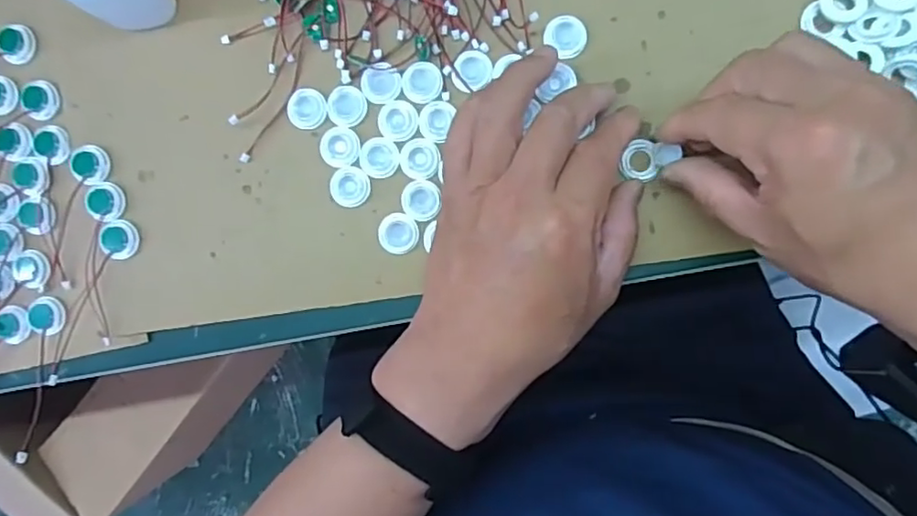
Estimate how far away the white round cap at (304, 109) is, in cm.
35.2
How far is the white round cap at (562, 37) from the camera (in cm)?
33.8
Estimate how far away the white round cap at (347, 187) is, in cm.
35.2
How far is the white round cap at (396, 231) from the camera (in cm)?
35.1
